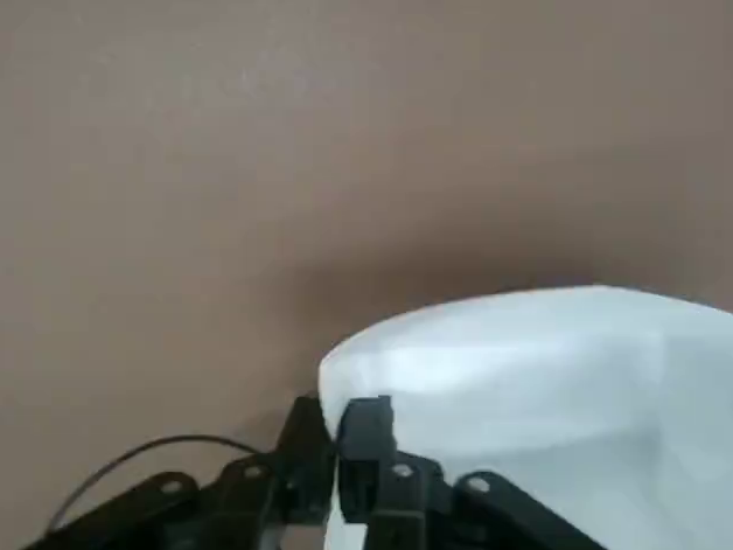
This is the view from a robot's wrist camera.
Prompt: Depth estimate for the spot at pixel (91, 433), please. Use cm. Roughly is fine. Tell me briefly.
Response: The spot at pixel (91, 433) sits about 18 cm away.

Prompt: Compute the norm of the vector from the spot at pixel (128, 260) to the spot at pixel (83, 327). Use cm. Roughly is fine. Tell me briefly.
Response: The distance is about 3 cm.

Prompt: What's the z-distance of the spot at pixel (180, 387) from the camera (cm)? Roughly is fine. Tell me briefly.
Response: I'd estimate 18 cm.

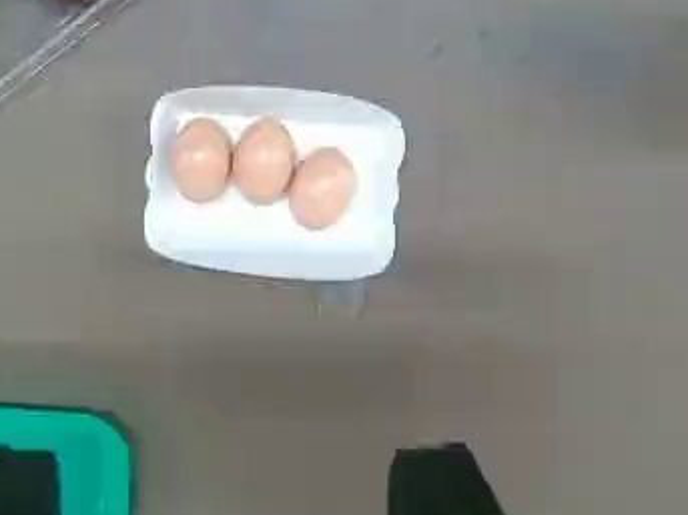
Prompt: Depth estimate for the spot at pixel (590, 299), please. Use cm. Roughly is fine. Tell me briefly.
Response: The spot at pixel (590, 299) sits about 59 cm away.

Prompt: Compute the norm of the vector from the egg box at (273, 179) to the spot at pixel (674, 217). Use cm. Roughly is fine. Tell me briefly.
Response: The distance is about 29 cm.

Prompt: What's the z-distance of the egg box at (273, 179) from the camera (cm)? Roughly is fine. Tell me briefly.
Response: I'd estimate 52 cm.

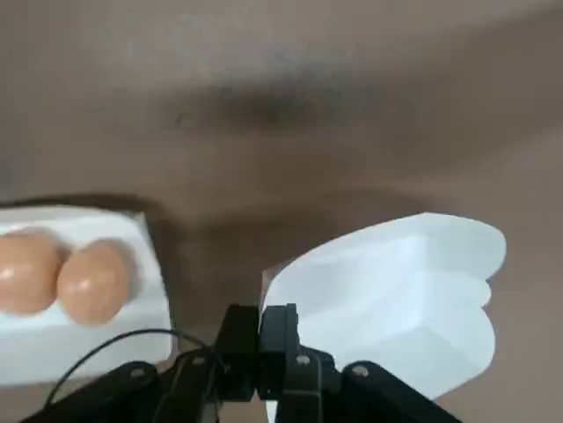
Prompt: Depth estimate for the egg box at (46, 343), please. Use cm. Roughly is fine. Tell me briefly.
Response: The egg box at (46, 343) sits about 25 cm away.

Prompt: Compute the norm of the vector from the egg box at (46, 343) to the spot at pixel (179, 18). Use cm. Roughly is fine. Tell me briefly.
Response: The distance is about 24 cm.

Prompt: What's the z-distance of the spot at pixel (179, 18) from the camera (cm)? Roughly is fine. Tell me briefly.
Response: I'd estimate 20 cm.

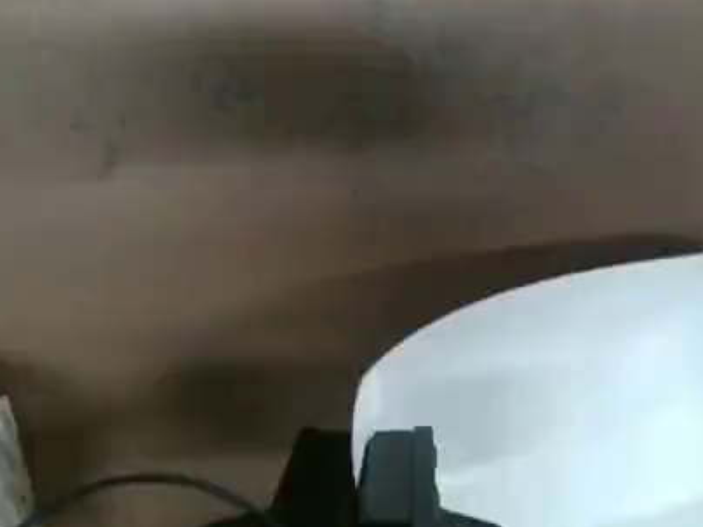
Prompt: Depth estimate for the spot at pixel (14, 49), please. Use cm. Roughly is fine. Tell me briefly.
Response: The spot at pixel (14, 49) sits about 16 cm away.

Prompt: Compute the norm of the vector from the spot at pixel (651, 225) to the snack box at (646, 402). Use cm. Roughly is fine. Tell me briefly.
Response: The distance is about 6 cm.

Prompt: What's the z-distance of the spot at pixel (28, 400) from the camera (cm)? Roughly is fine. Tell me briefly.
Response: I'd estimate 19 cm.

